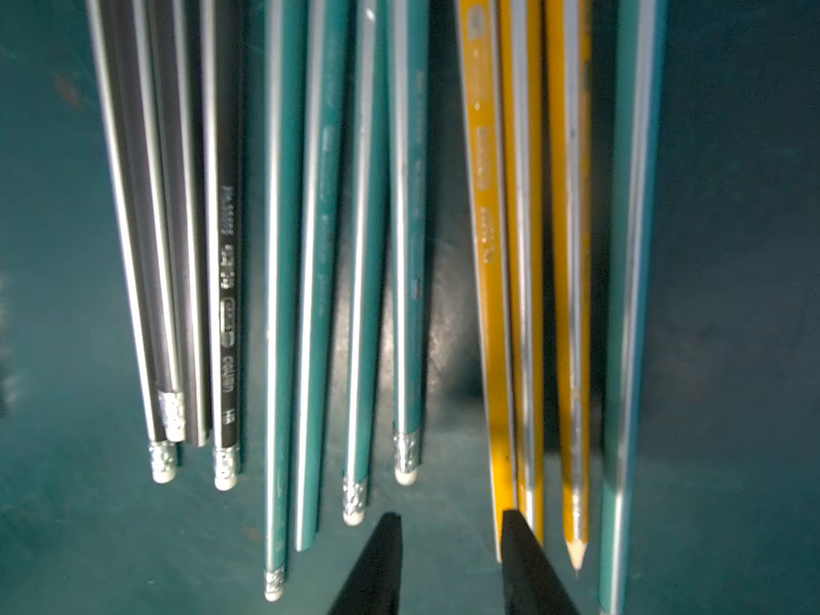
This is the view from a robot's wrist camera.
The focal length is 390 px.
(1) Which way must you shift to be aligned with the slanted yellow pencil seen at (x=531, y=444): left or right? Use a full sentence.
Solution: To center on the slanted yellow pencil seen at (x=531, y=444), the arm must translate right.
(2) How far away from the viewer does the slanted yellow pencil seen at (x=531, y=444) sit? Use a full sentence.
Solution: The depth of the slanted yellow pencil seen at (x=531, y=444) is 10.0 cm.
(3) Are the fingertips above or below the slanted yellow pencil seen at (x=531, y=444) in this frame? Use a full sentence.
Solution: In the frame, the fingertips are below the slanted yellow pencil seen at (x=531, y=444).
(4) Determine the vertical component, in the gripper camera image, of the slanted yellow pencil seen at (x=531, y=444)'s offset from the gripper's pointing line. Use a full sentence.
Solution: In the end effector frame, the vertical misalignment between the approach axis and the slanted yellow pencil seen at (x=531, y=444) is 1.7 cm up.
